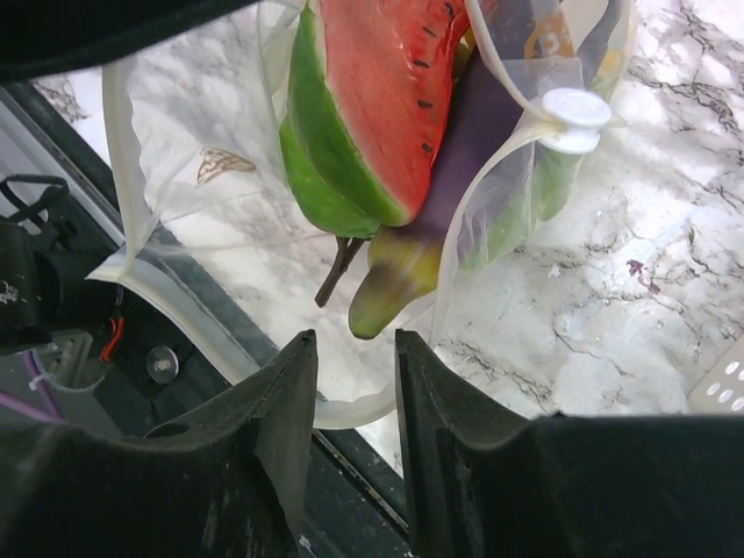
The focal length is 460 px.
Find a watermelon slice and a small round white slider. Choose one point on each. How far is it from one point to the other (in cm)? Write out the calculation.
Watermelon slice: pixel (370, 70), depth ≈ 14.5 cm
Small round white slider: pixel (582, 111), depth ≈ 10.2 cm
Difference across the image ≈ 5.7 cm
Depth difference = 14.5 − 10.2 = 4.3 cm
Distance = √(difference across the image² + depth difference²) = √(5.7² + 4.3²) = 7.1 cm
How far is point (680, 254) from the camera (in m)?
0.269
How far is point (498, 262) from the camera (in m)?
0.299
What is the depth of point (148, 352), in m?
0.371
